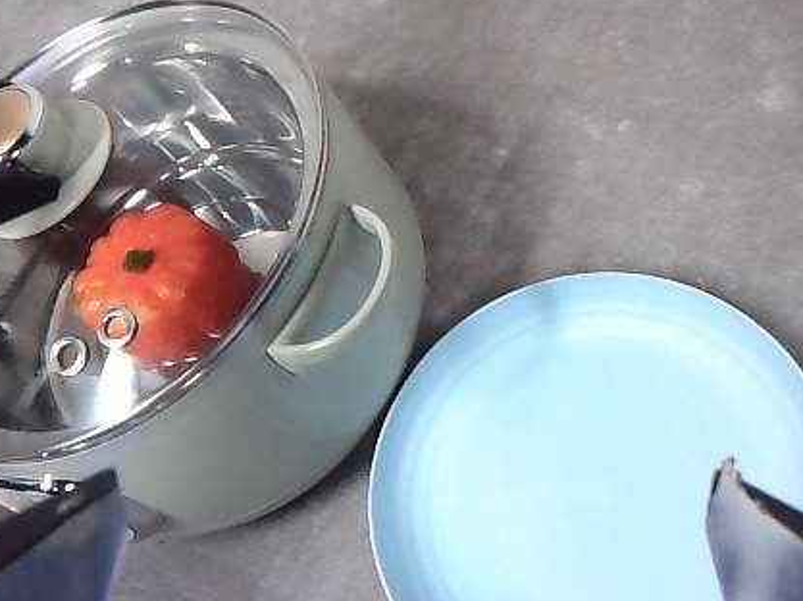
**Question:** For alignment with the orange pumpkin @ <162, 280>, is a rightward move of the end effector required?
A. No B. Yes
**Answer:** A. No

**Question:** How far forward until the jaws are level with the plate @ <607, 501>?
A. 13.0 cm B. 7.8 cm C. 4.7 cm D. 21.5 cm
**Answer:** D. 21.5 cm

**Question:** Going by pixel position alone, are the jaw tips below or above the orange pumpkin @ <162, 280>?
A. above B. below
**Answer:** B. below

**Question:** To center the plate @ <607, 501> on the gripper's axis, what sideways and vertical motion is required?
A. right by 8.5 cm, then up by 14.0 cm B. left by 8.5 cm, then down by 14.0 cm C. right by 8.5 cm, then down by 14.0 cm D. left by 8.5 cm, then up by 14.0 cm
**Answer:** C. right by 8.5 cm, then down by 14.0 cm

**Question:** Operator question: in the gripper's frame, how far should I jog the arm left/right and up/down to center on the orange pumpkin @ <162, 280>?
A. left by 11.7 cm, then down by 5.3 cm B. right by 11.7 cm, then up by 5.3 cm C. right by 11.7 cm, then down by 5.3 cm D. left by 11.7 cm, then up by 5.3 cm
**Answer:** A. left by 11.7 cm, then down by 5.3 cm

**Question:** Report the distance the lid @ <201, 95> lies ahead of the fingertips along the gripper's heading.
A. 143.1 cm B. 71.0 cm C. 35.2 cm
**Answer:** C. 35.2 cm

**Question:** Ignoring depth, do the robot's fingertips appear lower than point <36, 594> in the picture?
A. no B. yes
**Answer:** A. no

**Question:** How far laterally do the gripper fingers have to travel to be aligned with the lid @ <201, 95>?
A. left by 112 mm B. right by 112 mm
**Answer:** A. left by 112 mm

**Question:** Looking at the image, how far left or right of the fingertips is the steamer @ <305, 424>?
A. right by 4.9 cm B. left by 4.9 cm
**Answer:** B. left by 4.9 cm

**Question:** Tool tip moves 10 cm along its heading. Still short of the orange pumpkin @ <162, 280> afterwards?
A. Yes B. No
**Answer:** A. Yes

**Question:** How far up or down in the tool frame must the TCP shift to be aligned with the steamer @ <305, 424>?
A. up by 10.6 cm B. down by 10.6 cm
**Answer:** B. down by 10.6 cm

